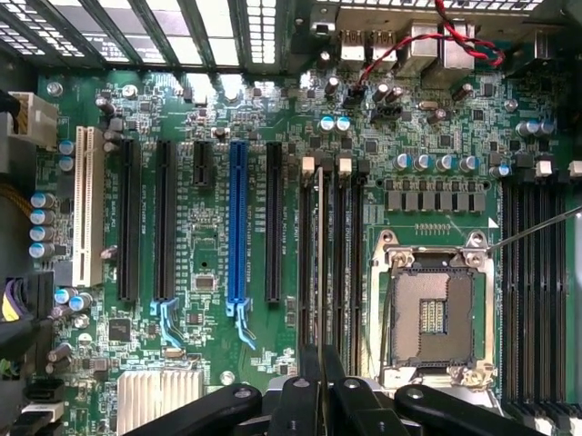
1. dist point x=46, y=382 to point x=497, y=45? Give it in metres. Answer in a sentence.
The vector from point x=46, y=382 to point x=497, y=45 has a length of 0.324 m.
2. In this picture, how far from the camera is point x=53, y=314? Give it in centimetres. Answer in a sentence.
From where the picture was taken, point x=53, y=314 is about 18.9 cm away.
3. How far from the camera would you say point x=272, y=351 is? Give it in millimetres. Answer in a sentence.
The range from the camera to point x=272, y=351 is 208 mm.
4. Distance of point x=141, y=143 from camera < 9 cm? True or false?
False
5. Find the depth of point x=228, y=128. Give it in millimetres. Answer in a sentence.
In camera coordinates, point x=228, y=128 has a depth of 209 mm.
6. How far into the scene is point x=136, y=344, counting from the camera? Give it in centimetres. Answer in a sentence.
From where the picture was taken, point x=136, y=344 is about 20.4 cm away.
